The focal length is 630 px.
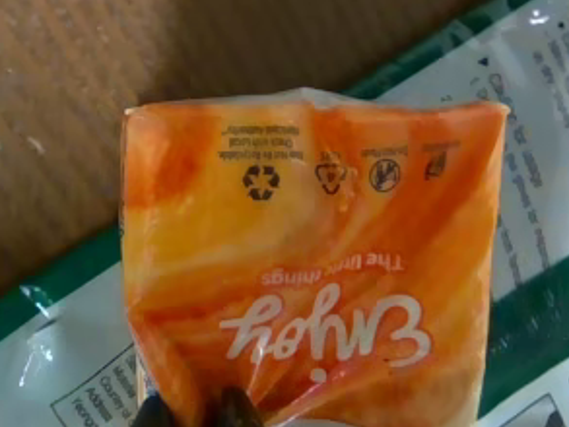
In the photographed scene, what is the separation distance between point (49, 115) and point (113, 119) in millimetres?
11

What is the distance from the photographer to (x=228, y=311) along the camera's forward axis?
0.09 metres

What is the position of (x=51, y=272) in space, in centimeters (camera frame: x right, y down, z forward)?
(-3.9, 1.0, 10.0)

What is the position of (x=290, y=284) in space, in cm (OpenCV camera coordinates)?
(0.0, 1.0, 8.8)

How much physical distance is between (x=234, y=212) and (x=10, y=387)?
1.82 inches

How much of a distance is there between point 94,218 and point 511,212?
81 mm

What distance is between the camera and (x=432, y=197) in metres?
0.09

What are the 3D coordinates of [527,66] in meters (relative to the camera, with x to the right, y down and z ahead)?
(0.046, -0.028, 0.131)

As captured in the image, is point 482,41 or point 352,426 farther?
point 482,41

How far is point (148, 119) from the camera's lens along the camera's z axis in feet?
0.27

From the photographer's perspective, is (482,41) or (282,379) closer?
(282,379)

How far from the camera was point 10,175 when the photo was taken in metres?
0.10

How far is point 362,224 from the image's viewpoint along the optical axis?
89mm

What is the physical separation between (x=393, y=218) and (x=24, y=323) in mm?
59

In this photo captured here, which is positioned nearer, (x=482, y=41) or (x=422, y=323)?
(x=422, y=323)

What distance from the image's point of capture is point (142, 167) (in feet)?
0.27

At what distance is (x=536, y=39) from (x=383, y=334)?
0.239ft

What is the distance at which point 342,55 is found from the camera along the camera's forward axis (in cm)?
12.1

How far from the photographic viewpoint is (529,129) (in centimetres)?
13.2

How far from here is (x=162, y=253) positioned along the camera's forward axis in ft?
0.28

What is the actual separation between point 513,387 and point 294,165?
0.08m
